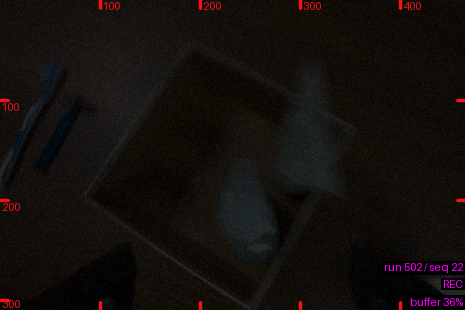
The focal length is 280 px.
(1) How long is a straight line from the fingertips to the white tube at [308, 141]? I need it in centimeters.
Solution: 10.0
